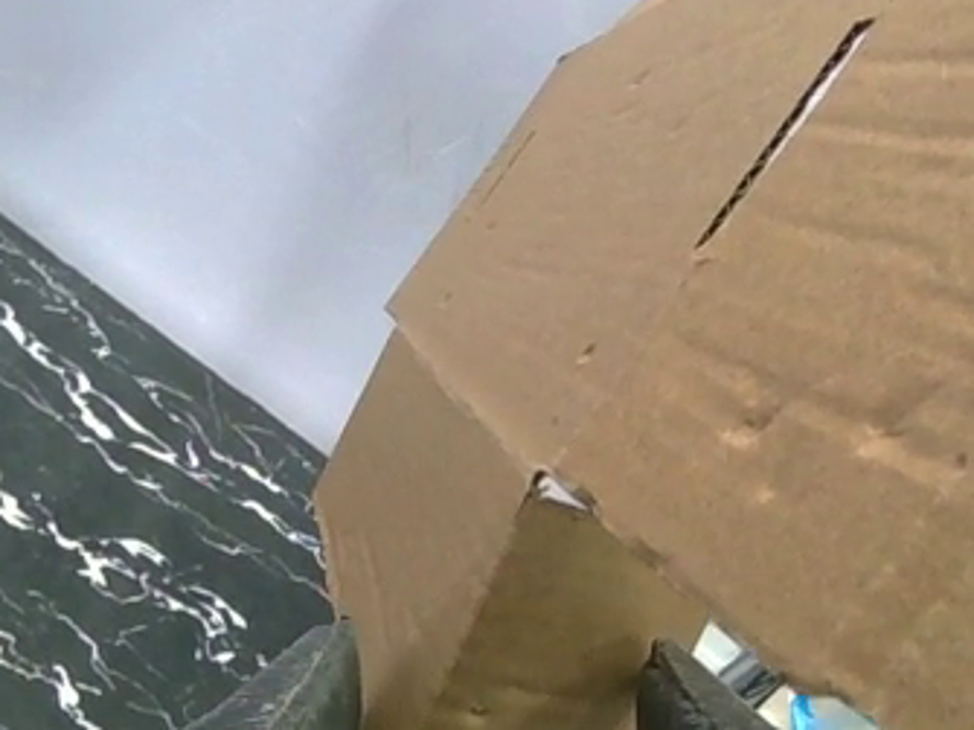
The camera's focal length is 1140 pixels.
[request] Could you tell me how far to the left or right the box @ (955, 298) is from the fingers in centimeters? Count right as positive.
[reply] 4.0
[request] Can you tell how far the box is from the camera in centimeters?
[reply] 9.5
